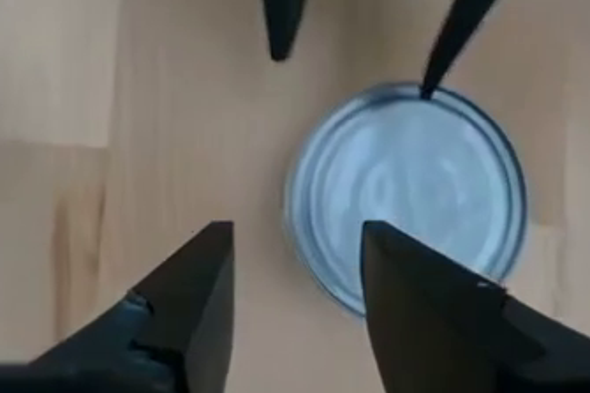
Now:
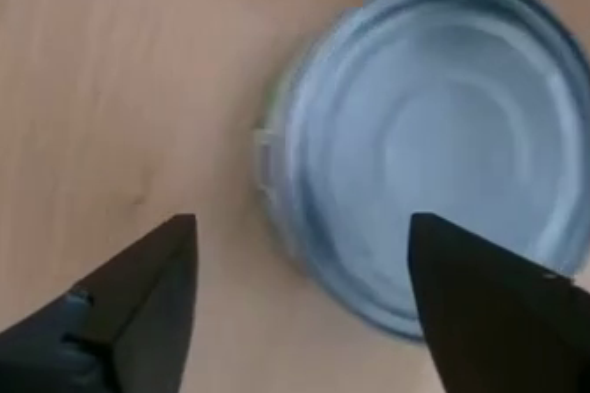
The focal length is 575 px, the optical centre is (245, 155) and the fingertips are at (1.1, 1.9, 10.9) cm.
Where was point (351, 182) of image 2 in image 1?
[349, 233]
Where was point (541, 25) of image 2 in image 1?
[449, 96]
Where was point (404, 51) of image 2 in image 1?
[360, 138]
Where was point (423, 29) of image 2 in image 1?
[368, 120]
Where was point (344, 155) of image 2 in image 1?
[335, 214]
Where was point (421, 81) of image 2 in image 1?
[376, 156]
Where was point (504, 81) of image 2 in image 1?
[432, 142]
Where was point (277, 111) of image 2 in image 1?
[290, 197]
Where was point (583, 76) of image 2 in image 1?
[491, 121]
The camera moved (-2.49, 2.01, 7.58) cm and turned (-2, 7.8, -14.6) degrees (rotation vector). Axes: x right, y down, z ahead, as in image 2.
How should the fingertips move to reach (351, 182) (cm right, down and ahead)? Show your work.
Same point in image 1: (349, 233)
Lens distortion: small
Without the rotation = (349, 233) rotated by (2, -7.8, 14.6) degrees = (250, 225)
Disparity in x = 250 - 351 = -101 px
Pixels from centre = 250 - 245 = 5 px
Depth = (focal length * move right - pixels from centre * move ahead) / disparity = (575 * (-2.49) - 5 * 7.58) / (-101) = (-1431.75 - 37.9) / (-101) = -1469.65 / (-101) = 14.6 cm
Right of the camera = (x - centre x) * depth / focal length = (351 - 245) * 14.6 / 575 = 2.7 cm
Down from the camera = (y - centre y) * depth / focal length = (182 - 155) * 14.6 / 575 = 0.7 cm
From the fingertips = (right, down, depth) - fingertips = (2.7, 0.7, 14.6) - (1.1, 1.9, 10.9) = (1.6, -1.2, 3.7) cm
Would the fingertips close on that exact spot? no
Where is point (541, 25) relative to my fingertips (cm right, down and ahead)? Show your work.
Same point in image 1: (449, 96)
Lens distortion: small
Without the rotation = (449, 96) rotated by (2, -7.8, 14.6) degrees = (376, 120)
Disparity in x = 376 - 541 = -165 px
Pixels from centre = 376 - 245 = 131 px
Depth = (focal length * move right - pixels from centre * move ahead) / disparity = (575 * (-2.49) - 131 * 7.58) / (-165) = (-1431.75 - 992.98) / (-165) = -2424.73 / (-165) = 14.7 cm
Right of the camera = (x - centre x) * depth / focal length = (541 - 245) * 14.7 / 575 = 7.6 cm
Down from the camera = (y - centre y) * depth / focal length = (25 - 155) * 14.7 / 575 = -3.3 cm
From the fingertips = (right, down, depth) - fingertips = (7.6, -3.3, 14.7) - (1.1, 1.9, 10.9) = (6.5, -5.2, 3.8) cm
Would the fingertips close on that exact spot? no
